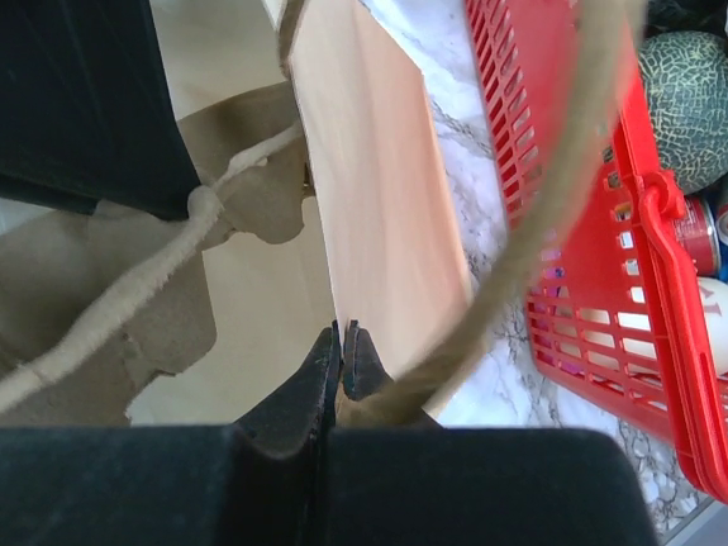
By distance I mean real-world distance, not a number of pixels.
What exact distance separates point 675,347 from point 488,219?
25.8 cm

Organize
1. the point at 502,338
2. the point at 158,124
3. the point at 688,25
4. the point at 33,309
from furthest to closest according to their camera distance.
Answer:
1. the point at 502,338
2. the point at 688,25
3. the point at 33,309
4. the point at 158,124

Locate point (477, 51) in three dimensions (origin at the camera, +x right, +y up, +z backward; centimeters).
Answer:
(10.6, 20.7, -46.1)

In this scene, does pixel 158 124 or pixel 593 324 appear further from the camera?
pixel 593 324

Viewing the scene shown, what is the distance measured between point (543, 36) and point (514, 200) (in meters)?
0.144

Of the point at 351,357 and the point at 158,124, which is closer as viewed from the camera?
the point at 351,357

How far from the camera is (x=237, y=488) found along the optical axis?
0.042 metres

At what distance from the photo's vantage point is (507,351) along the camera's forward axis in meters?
0.461

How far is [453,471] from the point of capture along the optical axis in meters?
0.032

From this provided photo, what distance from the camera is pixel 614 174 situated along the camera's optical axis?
0.888 ft

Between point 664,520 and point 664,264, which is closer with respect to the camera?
point 664,264

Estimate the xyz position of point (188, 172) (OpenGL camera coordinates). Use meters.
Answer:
(-0.054, 0.031, -0.154)

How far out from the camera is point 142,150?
13.7 cm

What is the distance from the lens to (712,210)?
14.63 inches

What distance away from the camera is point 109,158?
127 mm

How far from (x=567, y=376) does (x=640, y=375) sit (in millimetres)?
95

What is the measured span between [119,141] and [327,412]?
9.3 centimetres

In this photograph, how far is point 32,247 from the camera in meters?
0.168

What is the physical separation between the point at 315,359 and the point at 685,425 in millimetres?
205

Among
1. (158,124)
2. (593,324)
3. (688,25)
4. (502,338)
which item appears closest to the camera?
(158,124)

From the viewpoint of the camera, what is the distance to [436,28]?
481 millimetres

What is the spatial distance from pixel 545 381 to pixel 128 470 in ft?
1.560

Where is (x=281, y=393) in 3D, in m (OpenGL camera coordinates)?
(-0.016, -0.023, -0.096)
